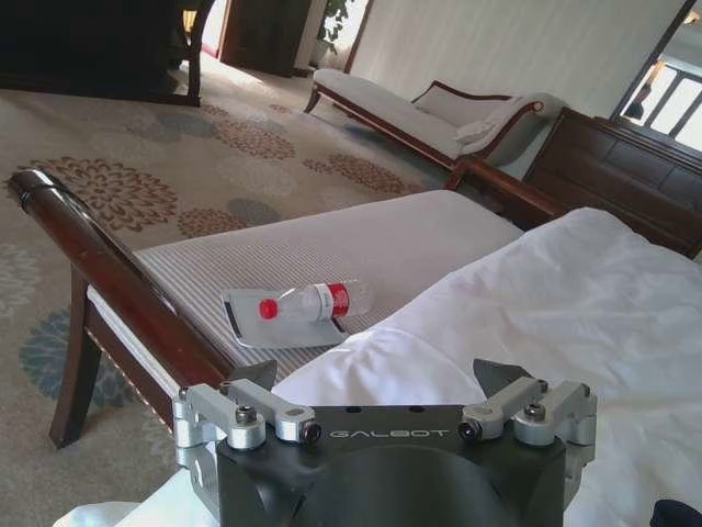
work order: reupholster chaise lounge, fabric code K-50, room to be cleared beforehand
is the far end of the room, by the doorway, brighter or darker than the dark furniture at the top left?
it's brighter, with light coming in and shining on the floor there.

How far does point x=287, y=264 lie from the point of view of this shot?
0.889 m.

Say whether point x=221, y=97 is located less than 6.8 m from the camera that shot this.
Yes.

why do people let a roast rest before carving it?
resting helps the meat hold on to its juices when it's cut.

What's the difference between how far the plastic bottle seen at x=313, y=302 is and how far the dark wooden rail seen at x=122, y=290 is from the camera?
0.249 m.

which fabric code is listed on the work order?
K-50

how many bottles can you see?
just one

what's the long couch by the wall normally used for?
it's for sitting or lying back on to relax.

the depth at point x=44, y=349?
1.041 m.

